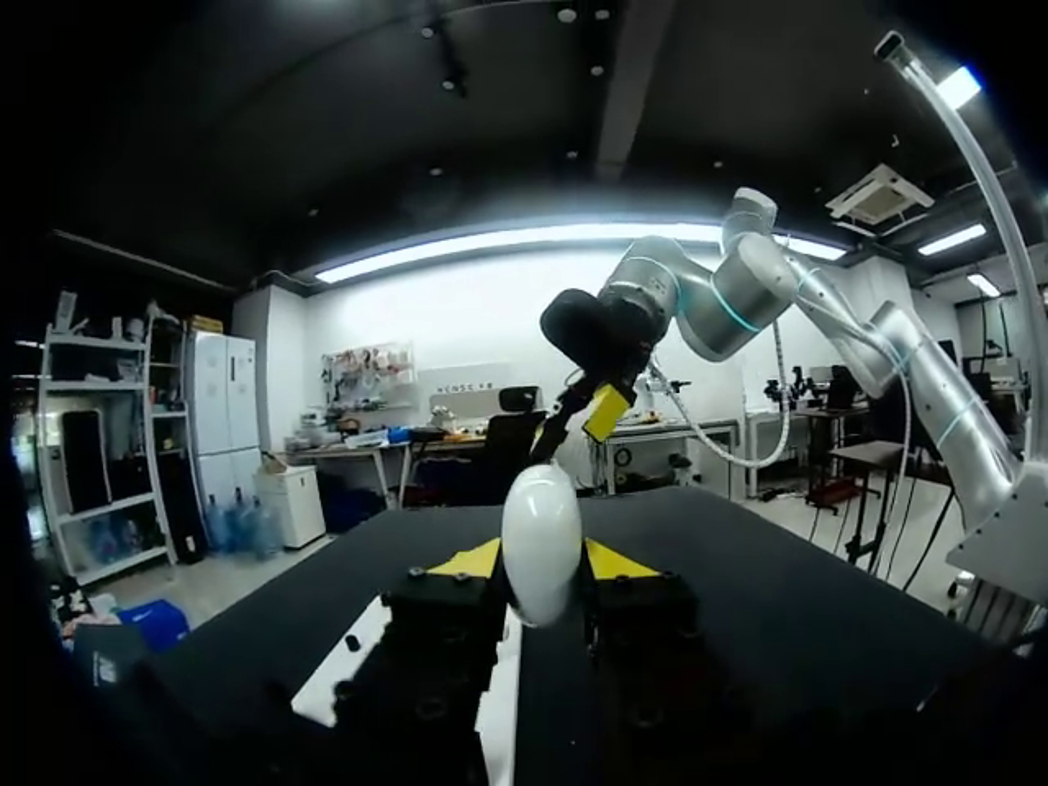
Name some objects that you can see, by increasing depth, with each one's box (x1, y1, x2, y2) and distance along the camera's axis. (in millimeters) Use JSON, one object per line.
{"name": "clear water bottle", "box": [254, 498, 283, 560], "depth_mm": 1821}
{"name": "black office chair", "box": [452, 386, 545, 506], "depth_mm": 2028}
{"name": "white cabinet", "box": [255, 467, 326, 549], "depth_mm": 2059}
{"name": "workbench", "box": [590, 419, 740, 499], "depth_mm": 2210}
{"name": "workbench", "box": [283, 436, 485, 509], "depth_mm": 2558}

